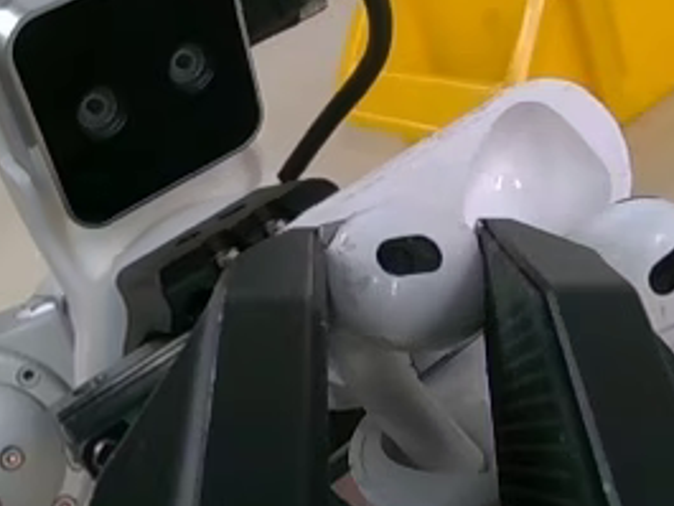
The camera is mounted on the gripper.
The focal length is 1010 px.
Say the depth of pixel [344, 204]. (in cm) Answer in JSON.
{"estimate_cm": 10.7}

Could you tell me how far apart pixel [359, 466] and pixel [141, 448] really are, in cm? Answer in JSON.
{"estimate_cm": 5.0}

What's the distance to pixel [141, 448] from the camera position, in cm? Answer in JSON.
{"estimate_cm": 6.9}

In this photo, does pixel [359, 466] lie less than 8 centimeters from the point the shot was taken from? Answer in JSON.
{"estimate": false}

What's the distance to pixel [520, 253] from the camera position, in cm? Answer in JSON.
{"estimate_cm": 9.0}

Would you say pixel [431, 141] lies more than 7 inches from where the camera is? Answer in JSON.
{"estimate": false}

